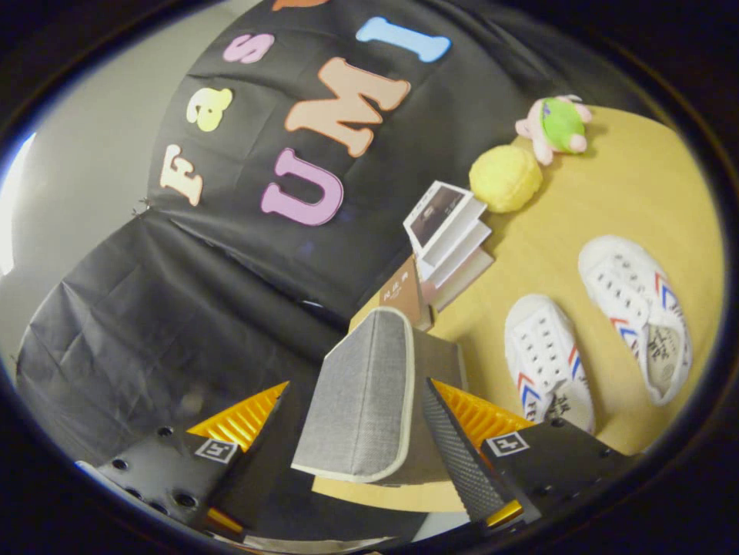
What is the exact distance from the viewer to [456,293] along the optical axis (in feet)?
1.663

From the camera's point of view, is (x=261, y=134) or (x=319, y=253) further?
(x=319, y=253)

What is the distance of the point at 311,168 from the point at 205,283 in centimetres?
75.6

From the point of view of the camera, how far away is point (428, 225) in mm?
554

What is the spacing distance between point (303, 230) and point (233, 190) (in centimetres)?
39.0

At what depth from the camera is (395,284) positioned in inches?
29.37

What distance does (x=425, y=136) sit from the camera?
2.255ft

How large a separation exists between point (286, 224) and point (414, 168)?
58.7cm

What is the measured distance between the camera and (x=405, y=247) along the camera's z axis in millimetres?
1005

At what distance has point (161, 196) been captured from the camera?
985 millimetres

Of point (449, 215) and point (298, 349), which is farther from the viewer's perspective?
point (298, 349)

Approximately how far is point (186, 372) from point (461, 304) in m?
0.960

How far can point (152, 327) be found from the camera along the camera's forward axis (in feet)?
2.388

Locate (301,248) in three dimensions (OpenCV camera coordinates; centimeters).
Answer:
(-30.1, -14.9, 108.6)

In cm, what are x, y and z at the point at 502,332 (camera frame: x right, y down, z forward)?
(21.2, 9.8, 35.4)

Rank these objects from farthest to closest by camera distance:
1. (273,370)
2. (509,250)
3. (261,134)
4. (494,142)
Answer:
1. (273,370)
2. (261,134)
3. (494,142)
4. (509,250)

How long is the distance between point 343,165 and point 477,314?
28.05 inches

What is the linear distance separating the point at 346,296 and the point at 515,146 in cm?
100.2

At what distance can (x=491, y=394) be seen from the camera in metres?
0.297

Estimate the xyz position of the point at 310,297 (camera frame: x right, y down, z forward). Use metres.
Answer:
(-0.283, 0.112, 1.191)

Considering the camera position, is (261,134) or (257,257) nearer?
(261,134)

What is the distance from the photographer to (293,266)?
3.752ft

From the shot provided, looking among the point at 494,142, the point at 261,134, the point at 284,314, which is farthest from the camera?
the point at 284,314
